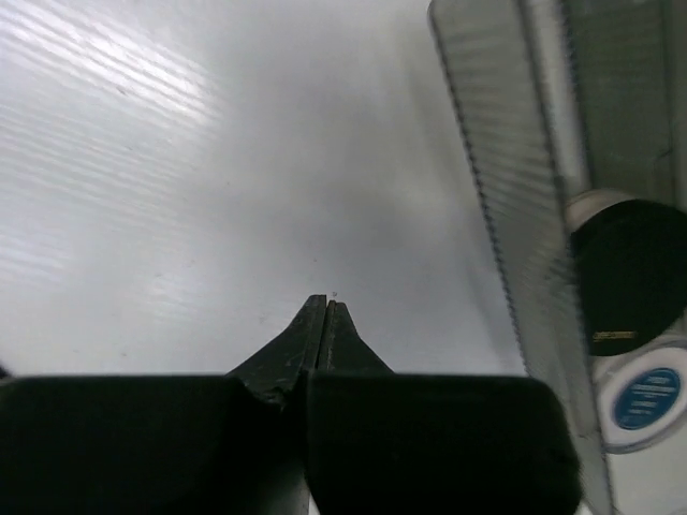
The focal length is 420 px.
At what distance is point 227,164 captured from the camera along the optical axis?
190 millimetres

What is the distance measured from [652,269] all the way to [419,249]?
104mm

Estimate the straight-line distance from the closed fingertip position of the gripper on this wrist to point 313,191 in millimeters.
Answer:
74

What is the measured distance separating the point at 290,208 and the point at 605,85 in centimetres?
15.2

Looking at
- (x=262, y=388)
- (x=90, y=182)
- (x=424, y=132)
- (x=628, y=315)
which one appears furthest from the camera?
(x=424, y=132)

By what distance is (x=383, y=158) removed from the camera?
20.5 centimetres

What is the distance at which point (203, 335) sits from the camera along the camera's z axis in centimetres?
21.7

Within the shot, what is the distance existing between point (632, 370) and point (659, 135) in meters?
0.098

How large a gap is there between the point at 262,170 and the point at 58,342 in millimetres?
130

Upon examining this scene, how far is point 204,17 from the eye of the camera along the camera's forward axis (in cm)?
16.8

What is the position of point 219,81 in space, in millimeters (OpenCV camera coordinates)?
(-52, -76, 177)

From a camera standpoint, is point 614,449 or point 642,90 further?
point 614,449

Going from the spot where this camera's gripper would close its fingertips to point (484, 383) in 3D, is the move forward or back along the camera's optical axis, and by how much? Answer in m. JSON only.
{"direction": "back", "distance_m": 0.116}

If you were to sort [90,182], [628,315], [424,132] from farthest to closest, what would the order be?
[424,132]
[90,182]
[628,315]

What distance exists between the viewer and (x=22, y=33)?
0.515ft

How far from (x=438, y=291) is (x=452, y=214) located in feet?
0.148

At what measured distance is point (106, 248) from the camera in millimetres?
191

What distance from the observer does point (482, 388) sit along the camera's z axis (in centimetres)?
3.3

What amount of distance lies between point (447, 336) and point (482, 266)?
4.7 cm

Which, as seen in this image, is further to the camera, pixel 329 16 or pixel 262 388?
pixel 329 16

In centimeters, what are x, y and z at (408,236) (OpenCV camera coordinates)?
(3.4, -1.3, 22.3)

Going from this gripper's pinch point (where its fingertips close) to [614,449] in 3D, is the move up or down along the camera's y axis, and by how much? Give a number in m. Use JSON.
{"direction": "down", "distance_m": 0.070}

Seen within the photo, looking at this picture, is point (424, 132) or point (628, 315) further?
point (424, 132)

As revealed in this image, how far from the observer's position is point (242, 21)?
0.562ft

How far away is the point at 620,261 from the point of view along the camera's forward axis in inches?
5.79

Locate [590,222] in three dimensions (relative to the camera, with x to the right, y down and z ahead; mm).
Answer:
(86, -13, 145)

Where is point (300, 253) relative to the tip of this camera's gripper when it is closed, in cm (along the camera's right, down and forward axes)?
(-1.6, -2.1, 6.3)
